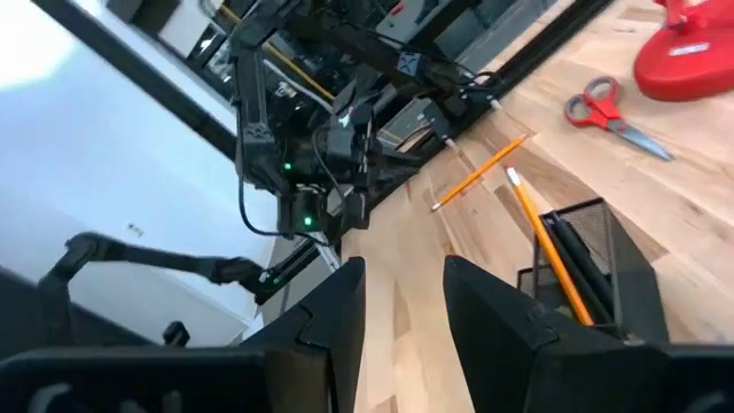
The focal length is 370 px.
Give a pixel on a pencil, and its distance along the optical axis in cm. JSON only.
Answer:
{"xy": [548, 243], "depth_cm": 27.7}

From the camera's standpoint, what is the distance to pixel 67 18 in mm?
579

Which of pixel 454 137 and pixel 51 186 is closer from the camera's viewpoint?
pixel 454 137

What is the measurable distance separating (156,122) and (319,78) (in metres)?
1.472

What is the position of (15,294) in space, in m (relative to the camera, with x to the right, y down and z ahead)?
(-1.651, 0.399, 1.697)

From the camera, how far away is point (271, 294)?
0.901m

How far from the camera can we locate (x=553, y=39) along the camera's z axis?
677mm

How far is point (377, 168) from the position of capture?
54.9 cm

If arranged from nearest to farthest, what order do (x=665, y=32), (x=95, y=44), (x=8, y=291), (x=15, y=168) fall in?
1. (x=665, y=32)
2. (x=95, y=44)
3. (x=8, y=291)
4. (x=15, y=168)

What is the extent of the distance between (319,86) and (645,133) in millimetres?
3427

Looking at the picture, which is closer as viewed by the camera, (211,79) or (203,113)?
(203,113)

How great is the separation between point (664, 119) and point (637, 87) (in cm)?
8.5

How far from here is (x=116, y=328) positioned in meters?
1.932

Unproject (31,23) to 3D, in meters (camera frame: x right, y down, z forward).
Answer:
(-2.478, -1.327, 2.672)

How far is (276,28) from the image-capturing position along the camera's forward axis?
20.28 inches

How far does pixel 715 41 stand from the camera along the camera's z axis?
38.7 centimetres

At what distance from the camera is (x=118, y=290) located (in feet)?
9.134

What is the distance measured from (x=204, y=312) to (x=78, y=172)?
56.17 inches
